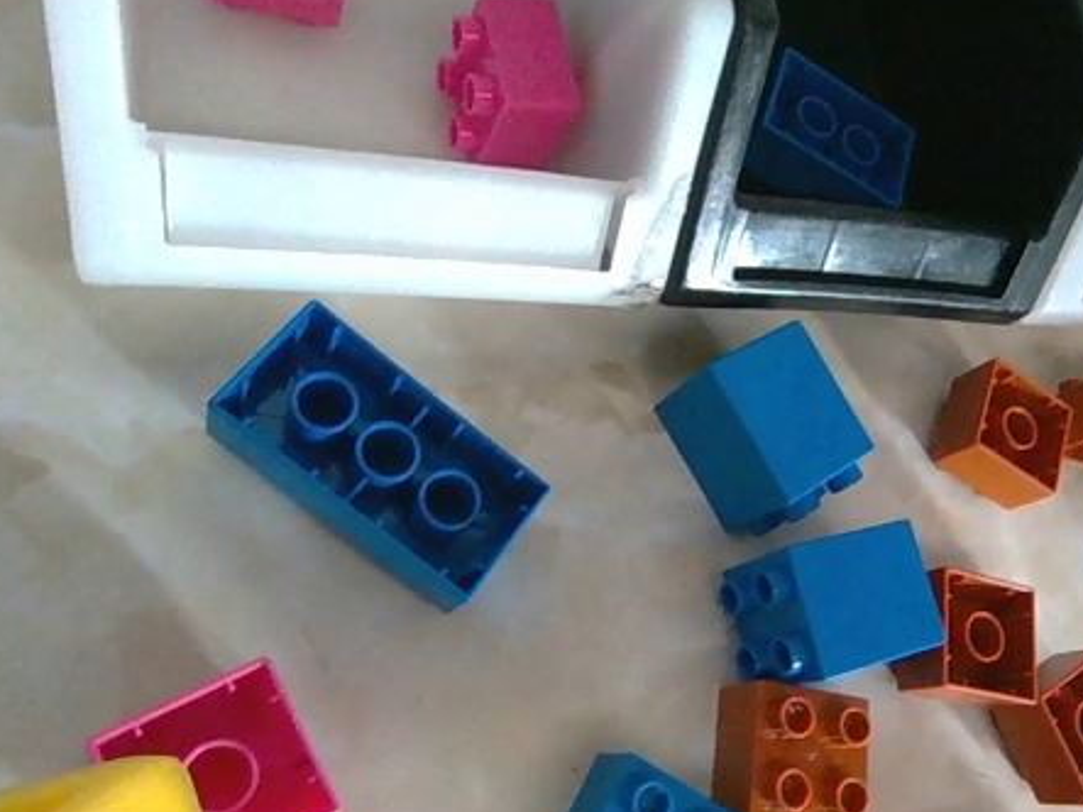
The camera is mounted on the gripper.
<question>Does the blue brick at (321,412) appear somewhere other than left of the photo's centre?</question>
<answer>no</answer>
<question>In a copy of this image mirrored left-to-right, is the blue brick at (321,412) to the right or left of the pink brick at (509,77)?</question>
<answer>right</answer>
